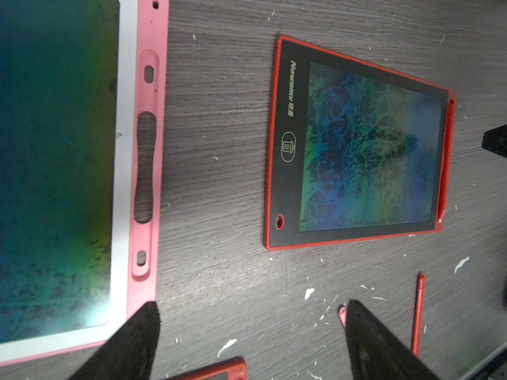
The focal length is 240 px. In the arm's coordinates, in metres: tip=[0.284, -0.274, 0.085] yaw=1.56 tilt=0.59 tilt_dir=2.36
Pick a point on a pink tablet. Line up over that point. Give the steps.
Pink tablet: pixel (124, 159)
Spot straight below the gripper: (199, 259)
Error right in the image ≈ -0.043 m
Error up in the image ≈ 0.061 m
Image right, in the arm's axes = (cos(yaw), sin(yaw)) = (cos(1.56), sin(1.56)) = (0.011, 1.000)
Image up, in the arm's axes = (-sin(yaw), cos(yaw)) = (-1.000, 0.011)
Move = error right × image right + error up × image up = -0.043 × (0.011, 1.000) + 0.061 × (-1.000, 0.011) = (-0.061, -0.042) m
Goal = tip + move = (0.284, -0.274) + (-0.061, -0.042) = (0.223, -0.316) m
Distance to move = √((-0.061)² + (-0.042)²) = 0.074 m
Lined up before moving (within 0.02 m)? 0.074 ≥ 0.02, so no
